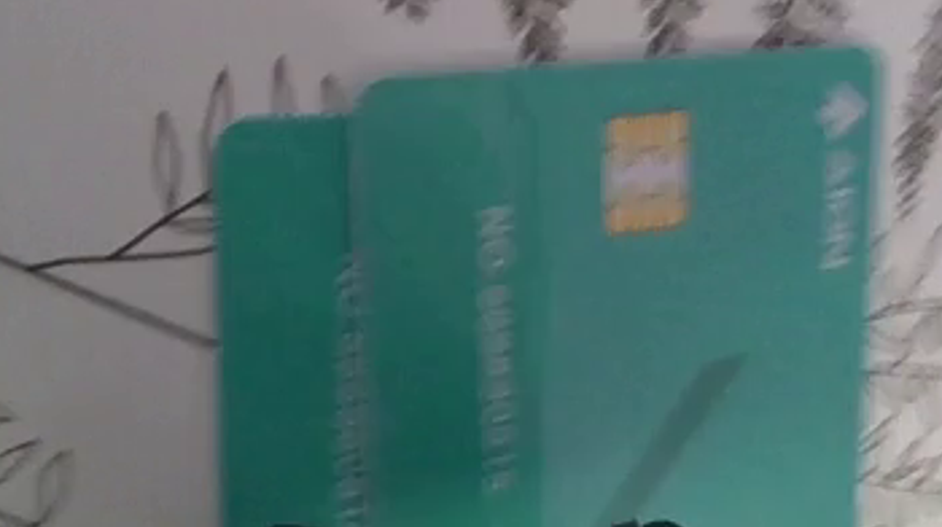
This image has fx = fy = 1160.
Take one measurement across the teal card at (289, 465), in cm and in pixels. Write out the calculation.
True span ≈ 1.3 cm
Edge pixels: (222, 467), (364, 463)
Span in the image = √((364 - 222)² + (467 - 463)²) = 142 px
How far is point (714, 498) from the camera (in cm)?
11.8
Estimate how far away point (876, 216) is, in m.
0.119
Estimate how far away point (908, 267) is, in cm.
12.2
